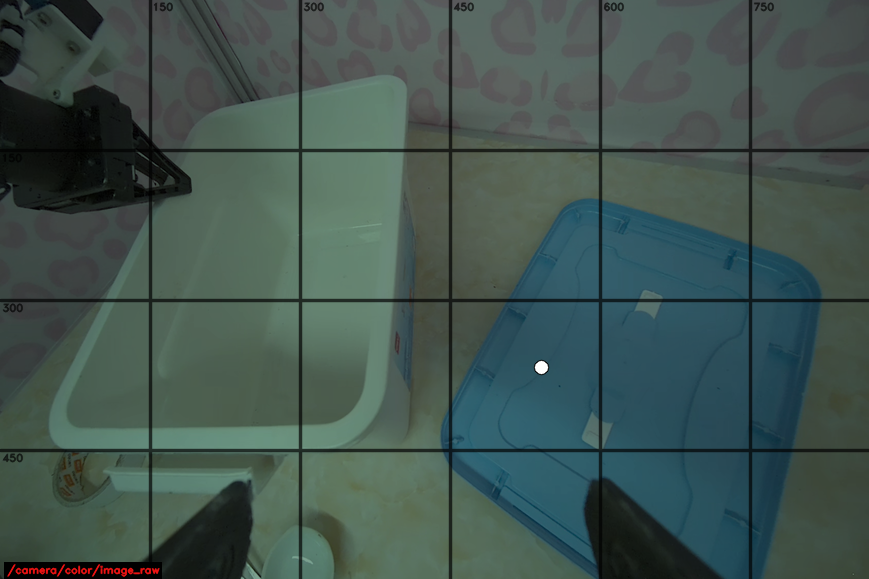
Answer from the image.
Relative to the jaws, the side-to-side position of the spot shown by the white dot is 13 centimetres right.
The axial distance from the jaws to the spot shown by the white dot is 22 centimetres.
